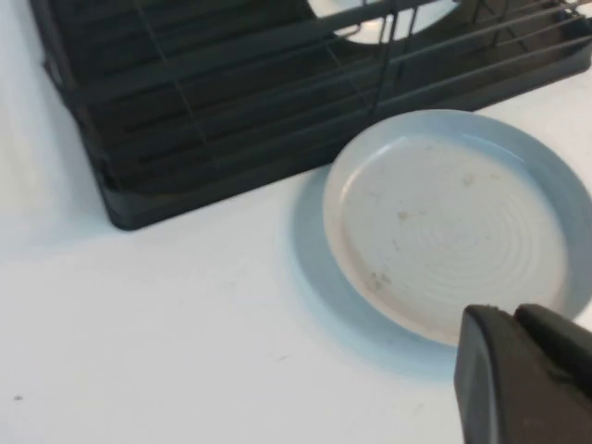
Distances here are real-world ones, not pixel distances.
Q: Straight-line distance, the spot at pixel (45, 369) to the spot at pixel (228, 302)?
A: 13.0 cm.
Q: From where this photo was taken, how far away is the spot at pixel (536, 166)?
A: 46.6 cm.
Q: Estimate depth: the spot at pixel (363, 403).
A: 37.0 cm.
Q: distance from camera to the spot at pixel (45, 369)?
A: 38.5 cm.
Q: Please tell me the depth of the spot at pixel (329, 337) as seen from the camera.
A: 39.2 cm.
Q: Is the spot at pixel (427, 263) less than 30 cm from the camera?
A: No.
